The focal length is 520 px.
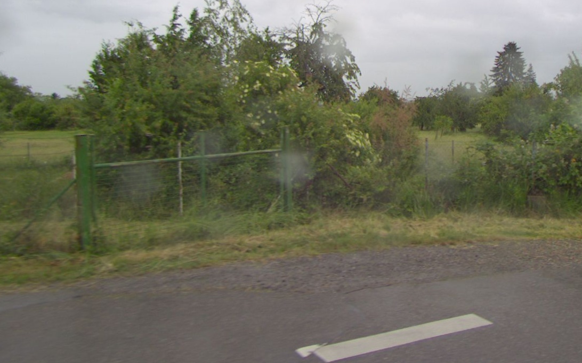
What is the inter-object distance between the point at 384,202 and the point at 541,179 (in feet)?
9.72

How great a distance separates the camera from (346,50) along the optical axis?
1645 inches

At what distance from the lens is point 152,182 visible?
452 inches

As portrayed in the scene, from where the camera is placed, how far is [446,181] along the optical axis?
32.6ft

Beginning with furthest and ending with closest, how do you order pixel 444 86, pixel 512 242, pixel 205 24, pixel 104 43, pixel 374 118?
1. pixel 444 86
2. pixel 104 43
3. pixel 205 24
4. pixel 374 118
5. pixel 512 242

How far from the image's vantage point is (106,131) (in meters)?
13.6

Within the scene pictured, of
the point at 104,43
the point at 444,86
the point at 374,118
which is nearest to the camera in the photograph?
the point at 374,118

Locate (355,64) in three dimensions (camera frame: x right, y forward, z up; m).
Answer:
(5.13, 40.64, 8.91)

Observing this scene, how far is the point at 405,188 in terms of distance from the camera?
384 inches

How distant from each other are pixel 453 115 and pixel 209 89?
200 ft

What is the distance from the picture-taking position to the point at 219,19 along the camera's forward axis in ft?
72.6

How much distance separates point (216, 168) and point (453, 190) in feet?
17.9

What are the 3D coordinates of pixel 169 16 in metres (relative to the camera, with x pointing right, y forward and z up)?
(-4.84, 21.39, 6.39)

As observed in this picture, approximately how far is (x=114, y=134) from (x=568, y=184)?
8866mm

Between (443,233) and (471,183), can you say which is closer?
(443,233)

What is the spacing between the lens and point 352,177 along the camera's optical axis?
11.6 m

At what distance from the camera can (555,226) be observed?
8000 mm

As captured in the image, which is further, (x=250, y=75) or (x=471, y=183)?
(x=250, y=75)

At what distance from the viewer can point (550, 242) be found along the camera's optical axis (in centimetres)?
706

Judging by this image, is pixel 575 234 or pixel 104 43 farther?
pixel 104 43

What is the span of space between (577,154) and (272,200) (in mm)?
5818

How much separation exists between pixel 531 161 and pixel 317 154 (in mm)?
4076

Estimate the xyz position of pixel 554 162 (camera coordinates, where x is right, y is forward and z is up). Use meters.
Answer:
(4.86, 9.24, 0.32)
